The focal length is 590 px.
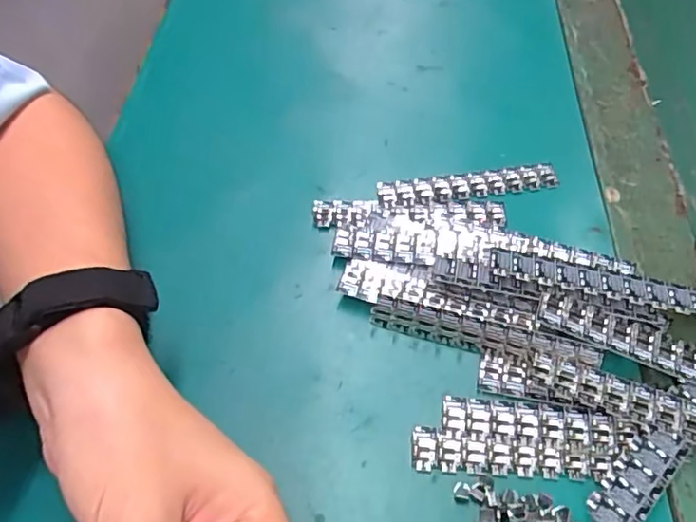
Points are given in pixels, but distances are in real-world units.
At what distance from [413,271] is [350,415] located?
0.261 ft

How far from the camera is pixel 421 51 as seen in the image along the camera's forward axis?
1.385 ft

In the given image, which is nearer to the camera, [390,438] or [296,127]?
[390,438]

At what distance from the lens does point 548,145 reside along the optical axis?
1.184 feet

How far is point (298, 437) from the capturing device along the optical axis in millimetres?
269

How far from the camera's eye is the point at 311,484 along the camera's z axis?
0.26 meters

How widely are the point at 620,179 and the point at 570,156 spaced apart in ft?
0.11

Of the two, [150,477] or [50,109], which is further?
[50,109]

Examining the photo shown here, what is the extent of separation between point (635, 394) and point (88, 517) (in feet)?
0.72

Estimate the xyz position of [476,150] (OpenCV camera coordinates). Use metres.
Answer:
(0.081, -0.070, 0.366)

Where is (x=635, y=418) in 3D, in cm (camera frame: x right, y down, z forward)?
(12.5, 6.8, 24.9)

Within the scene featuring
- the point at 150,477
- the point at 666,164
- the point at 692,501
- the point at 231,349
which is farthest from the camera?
the point at 666,164

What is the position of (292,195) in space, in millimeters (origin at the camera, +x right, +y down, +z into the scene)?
(-32, -39, 351)

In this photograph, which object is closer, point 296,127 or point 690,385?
point 690,385

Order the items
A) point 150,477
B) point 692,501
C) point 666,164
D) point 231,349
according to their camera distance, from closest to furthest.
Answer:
point 150,477
point 692,501
point 231,349
point 666,164

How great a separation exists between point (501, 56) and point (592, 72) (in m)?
0.07

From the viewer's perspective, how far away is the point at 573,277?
0.28 m

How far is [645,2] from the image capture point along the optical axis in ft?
1.58

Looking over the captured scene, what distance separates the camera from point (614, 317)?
0.27 metres

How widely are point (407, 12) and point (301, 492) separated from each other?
0.36 m

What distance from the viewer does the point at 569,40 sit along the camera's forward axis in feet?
1.37

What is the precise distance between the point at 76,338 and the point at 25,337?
23 mm

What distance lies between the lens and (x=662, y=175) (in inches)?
13.43
